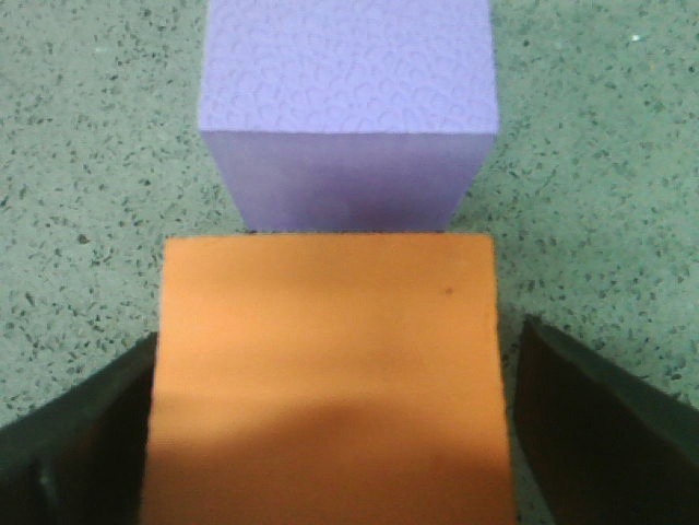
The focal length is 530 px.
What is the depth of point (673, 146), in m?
0.17
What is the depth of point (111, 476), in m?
0.08
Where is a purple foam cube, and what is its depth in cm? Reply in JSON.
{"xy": [347, 108], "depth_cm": 10.7}
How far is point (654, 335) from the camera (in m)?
0.15
